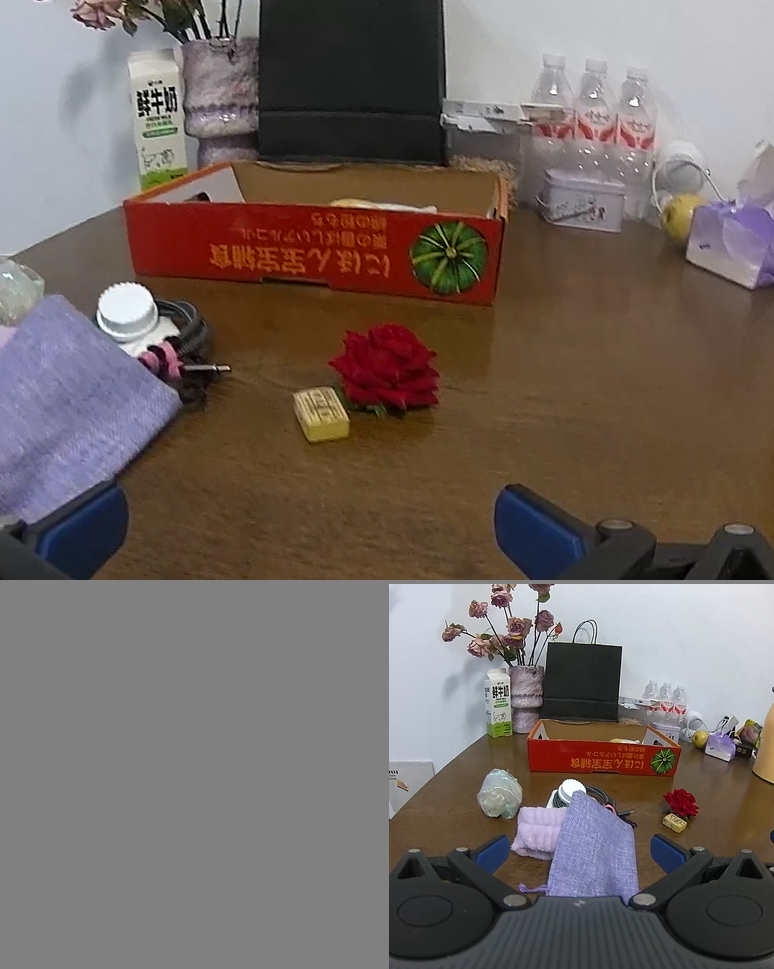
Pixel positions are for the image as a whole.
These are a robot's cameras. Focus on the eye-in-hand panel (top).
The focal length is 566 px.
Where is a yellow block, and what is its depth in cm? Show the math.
Position in the image: (321, 413)
Opposite edges: (297, 419), (345, 410)
Size in the image = sqrt((345 - 297)^2 + (419 - 410)^2) = 49 px
Physical size ≈ 2.5 cm
Depth = focal length * physical size / size in the image = 566 * 2.5 / 49 = 28.9 cm
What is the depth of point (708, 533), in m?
0.20
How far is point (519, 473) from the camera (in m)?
0.25
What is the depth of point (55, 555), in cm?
9.3
